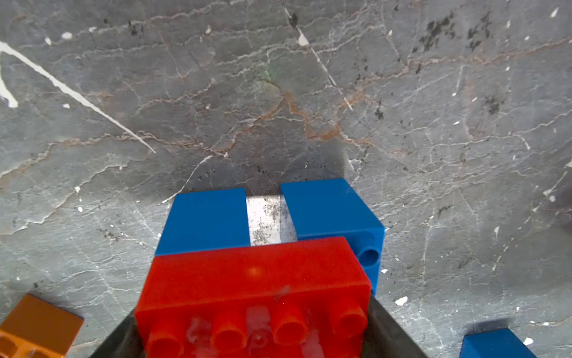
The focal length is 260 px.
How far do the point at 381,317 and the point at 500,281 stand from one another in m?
0.139

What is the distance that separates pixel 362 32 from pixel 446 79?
0.144 feet

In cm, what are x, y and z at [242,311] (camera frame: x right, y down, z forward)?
(-1.2, 3.3, 7.2)

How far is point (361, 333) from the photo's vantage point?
82mm

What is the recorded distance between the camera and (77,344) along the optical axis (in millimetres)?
144

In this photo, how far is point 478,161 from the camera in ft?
0.460

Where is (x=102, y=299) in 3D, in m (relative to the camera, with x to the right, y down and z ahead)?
(-0.098, 0.060, 0.134)

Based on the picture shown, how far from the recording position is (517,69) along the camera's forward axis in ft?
0.408

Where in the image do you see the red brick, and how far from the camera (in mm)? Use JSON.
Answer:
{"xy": [249, 275], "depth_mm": 77}

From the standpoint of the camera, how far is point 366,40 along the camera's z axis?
0.351 ft

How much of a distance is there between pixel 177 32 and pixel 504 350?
249mm

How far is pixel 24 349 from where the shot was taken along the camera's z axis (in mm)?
115

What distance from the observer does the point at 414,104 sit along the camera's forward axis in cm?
12.2

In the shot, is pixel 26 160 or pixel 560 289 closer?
pixel 26 160

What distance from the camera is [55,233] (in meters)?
0.115

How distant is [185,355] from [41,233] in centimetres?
9.8

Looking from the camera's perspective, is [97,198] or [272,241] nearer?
[97,198]

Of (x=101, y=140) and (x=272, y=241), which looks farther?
(x=272, y=241)
